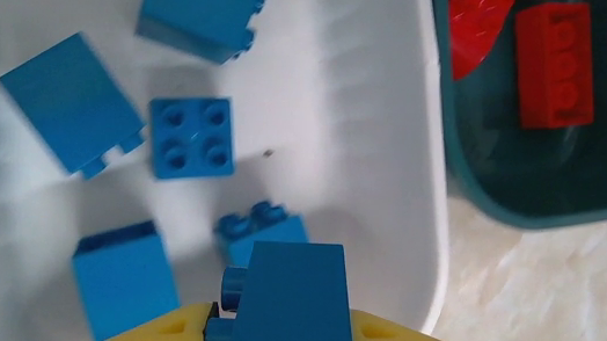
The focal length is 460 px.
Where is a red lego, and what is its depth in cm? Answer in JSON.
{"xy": [553, 31], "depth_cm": 23.9}
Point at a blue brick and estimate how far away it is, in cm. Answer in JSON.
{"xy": [121, 266], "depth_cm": 16.0}
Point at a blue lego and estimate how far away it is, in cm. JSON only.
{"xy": [64, 89], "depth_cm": 15.2}
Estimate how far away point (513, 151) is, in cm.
25.7
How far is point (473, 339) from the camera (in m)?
0.257
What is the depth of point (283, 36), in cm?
20.9
